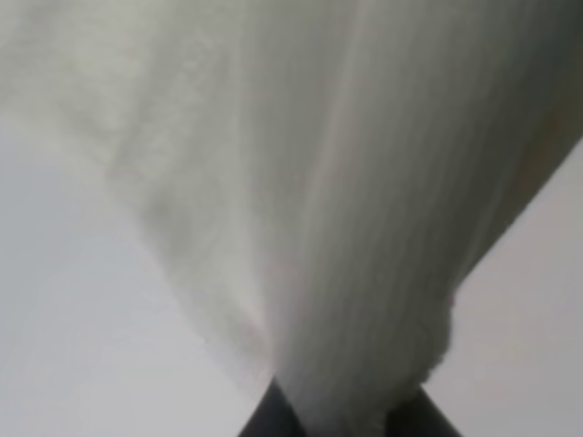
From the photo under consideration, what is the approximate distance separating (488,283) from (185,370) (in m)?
0.130

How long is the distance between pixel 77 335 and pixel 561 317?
19.4 centimetres

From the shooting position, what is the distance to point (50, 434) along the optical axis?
305mm

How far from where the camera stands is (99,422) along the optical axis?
0.296 m

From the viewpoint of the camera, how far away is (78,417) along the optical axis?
296 millimetres

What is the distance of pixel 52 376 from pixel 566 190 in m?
0.226

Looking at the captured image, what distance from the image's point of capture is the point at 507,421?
25.5 centimetres

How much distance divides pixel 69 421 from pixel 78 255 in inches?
3.52

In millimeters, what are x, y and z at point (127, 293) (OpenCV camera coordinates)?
(-67, 30, 263)

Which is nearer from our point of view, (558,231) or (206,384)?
(558,231)

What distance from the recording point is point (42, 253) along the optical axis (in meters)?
0.262

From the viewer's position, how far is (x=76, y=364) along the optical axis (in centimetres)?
28.4

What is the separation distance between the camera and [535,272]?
22.8 centimetres

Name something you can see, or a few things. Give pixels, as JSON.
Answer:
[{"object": "cloth", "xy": [328, 230]}]

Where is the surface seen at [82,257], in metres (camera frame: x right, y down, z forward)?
(-0.083, 0.016, 0.259)

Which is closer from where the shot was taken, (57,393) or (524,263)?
(524,263)

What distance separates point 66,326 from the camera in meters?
0.276

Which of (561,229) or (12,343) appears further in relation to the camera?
(12,343)
